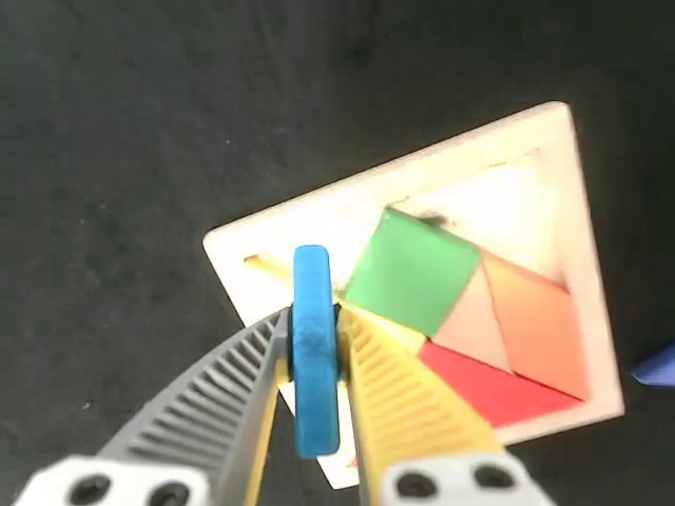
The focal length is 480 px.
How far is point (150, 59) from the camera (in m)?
0.14
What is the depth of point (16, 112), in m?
0.15
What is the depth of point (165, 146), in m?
0.15
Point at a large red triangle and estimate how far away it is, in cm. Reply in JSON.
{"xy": [504, 397], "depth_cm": 18.4}
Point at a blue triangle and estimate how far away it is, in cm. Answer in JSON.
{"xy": [655, 371], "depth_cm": 17.5}
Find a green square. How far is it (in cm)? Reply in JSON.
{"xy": [416, 268], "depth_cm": 16.3}
